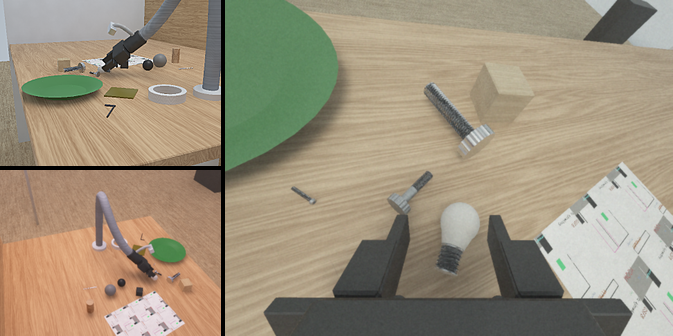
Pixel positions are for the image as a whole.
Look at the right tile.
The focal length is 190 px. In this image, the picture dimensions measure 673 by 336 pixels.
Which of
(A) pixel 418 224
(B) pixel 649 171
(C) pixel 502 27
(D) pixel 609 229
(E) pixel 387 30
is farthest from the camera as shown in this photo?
(C) pixel 502 27

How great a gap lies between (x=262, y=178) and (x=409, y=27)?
26.4cm

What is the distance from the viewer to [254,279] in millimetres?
111

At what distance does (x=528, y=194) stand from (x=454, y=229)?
4.04 inches

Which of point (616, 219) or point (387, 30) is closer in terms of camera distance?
point (616, 219)

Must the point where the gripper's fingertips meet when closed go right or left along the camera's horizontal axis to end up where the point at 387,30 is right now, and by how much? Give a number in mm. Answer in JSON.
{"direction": "left", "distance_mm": 82}

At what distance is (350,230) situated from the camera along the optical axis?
0.136m

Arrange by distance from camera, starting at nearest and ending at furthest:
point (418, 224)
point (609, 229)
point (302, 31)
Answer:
point (418, 224) < point (302, 31) < point (609, 229)

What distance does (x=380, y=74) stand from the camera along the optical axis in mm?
214

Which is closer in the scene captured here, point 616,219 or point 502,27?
point 616,219

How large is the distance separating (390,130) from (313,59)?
0.316ft

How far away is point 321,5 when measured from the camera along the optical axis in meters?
1.395

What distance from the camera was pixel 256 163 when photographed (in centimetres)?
13.9

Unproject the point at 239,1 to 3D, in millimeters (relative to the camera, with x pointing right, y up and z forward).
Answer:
(-203, 161, 183)

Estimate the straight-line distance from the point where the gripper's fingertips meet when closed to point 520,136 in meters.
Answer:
0.162

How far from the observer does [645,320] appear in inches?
6.68

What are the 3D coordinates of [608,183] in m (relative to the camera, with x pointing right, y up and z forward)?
(0.204, -0.019, 0.242)

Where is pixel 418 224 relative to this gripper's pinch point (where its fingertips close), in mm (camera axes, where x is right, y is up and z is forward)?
(-25, -7, 28)

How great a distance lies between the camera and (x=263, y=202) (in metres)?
0.129

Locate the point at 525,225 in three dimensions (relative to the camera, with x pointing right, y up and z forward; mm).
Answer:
(72, -55, 179)

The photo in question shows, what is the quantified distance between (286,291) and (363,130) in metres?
0.127

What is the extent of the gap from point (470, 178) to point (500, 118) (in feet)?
0.294

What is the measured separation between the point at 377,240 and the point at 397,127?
0.121 meters

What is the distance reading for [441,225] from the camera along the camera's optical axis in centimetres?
14.1

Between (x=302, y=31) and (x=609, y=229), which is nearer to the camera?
(x=302, y=31)

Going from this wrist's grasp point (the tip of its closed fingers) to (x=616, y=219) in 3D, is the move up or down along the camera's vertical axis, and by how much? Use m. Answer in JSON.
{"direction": "down", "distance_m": 0.021}

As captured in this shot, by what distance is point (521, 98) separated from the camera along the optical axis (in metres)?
0.201
